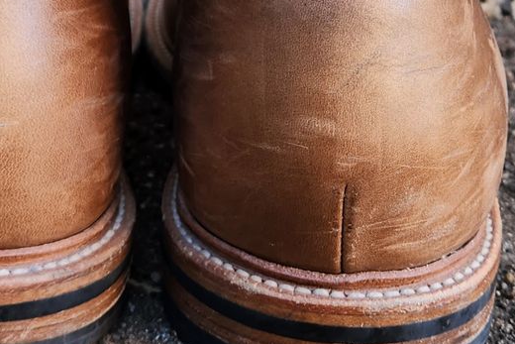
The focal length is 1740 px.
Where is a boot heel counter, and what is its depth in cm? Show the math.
Pixel: (339, 115)
Opposite edges: (174, 79), (502, 154)
Apparent span = sqrt((502 - 174)**2 + (154 - 79)**2) = 336 px
True span ~ 7.7 cm
Distance = focal length * true span / apparent span = 1740 * 7.7 / 336 = 39.9 cm
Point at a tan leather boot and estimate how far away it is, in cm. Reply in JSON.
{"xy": [338, 5], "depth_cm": 39.3}
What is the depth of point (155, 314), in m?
0.437
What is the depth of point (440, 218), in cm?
40.4
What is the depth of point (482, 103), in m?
0.412
